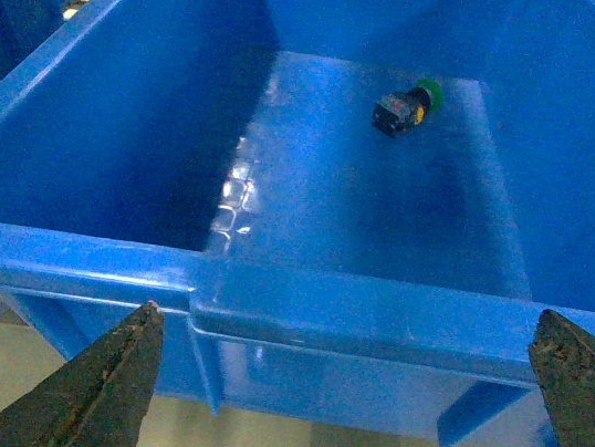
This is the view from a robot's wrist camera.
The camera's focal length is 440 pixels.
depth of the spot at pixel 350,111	19.4 in
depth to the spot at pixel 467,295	5.5 in
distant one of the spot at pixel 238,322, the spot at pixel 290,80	The spot at pixel 290,80
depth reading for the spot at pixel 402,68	21.8 in
